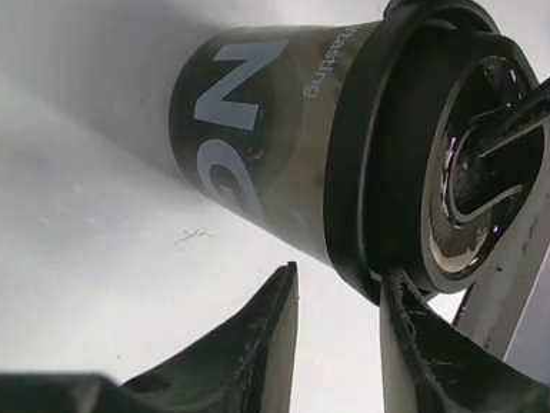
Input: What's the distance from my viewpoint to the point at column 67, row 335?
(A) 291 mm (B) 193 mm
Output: B
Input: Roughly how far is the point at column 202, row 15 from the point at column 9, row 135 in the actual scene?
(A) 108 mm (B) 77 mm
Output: B
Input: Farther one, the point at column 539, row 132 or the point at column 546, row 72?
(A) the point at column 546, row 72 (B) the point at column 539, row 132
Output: A
